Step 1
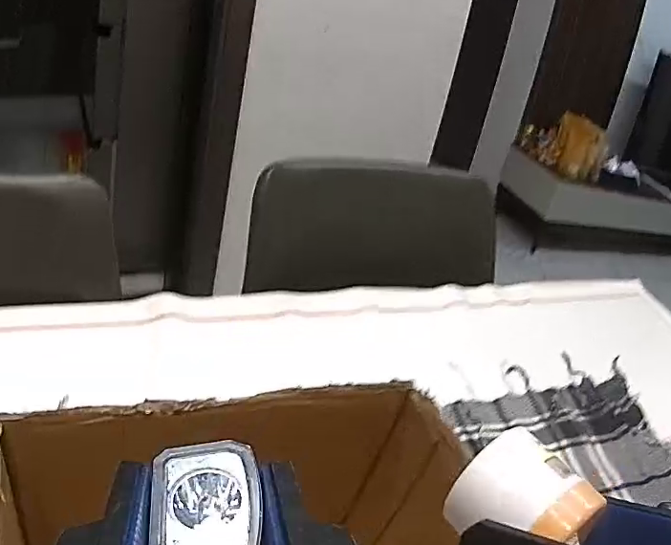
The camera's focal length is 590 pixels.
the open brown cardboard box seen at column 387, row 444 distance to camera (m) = 0.4
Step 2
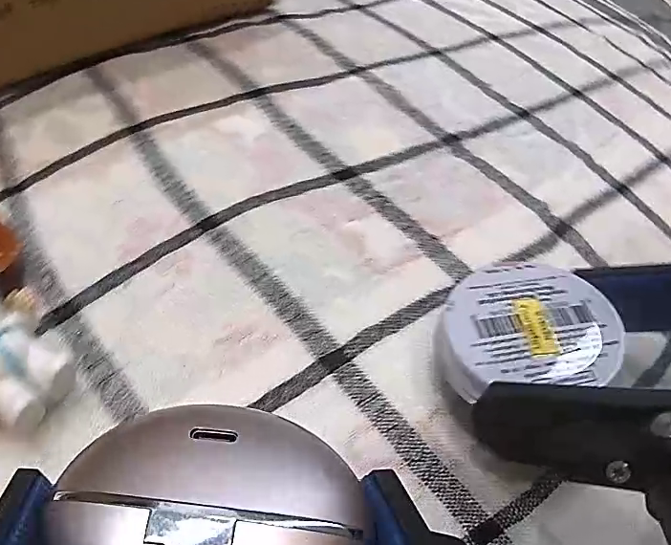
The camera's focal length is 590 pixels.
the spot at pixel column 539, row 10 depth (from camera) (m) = 0.4
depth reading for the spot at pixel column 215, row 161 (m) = 0.2
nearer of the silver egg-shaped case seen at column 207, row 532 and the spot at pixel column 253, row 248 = silver egg-shaped case seen at column 207, row 532
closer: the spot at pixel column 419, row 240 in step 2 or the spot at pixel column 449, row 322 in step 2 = spot at pixel column 449, row 322 in step 2
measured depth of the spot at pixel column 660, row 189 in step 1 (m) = 3.0
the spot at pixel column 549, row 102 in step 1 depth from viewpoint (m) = 2.7
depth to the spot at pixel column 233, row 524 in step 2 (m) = 0.1
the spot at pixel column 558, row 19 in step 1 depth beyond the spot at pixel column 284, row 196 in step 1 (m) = 1.8
